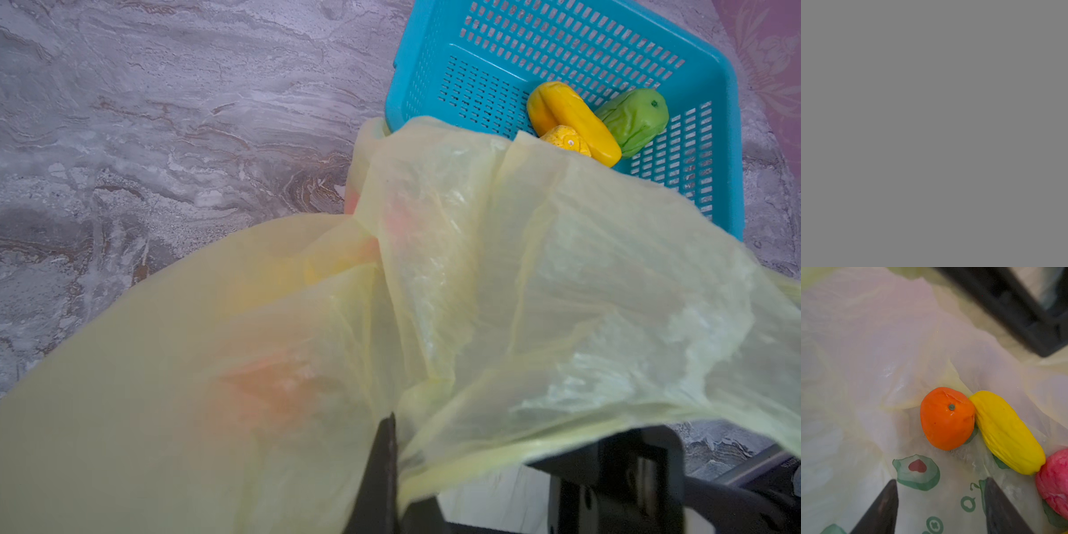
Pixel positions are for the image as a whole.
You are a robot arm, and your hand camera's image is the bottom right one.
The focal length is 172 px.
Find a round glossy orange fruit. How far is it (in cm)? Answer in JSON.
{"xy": [946, 418], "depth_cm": 20.0}
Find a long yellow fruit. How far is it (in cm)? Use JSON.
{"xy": [1007, 431], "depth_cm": 21.1}
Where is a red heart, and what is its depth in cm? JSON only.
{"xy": [917, 465], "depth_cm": 22.2}
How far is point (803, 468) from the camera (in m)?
0.208
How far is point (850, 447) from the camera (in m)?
0.227
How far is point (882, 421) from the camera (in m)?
0.253
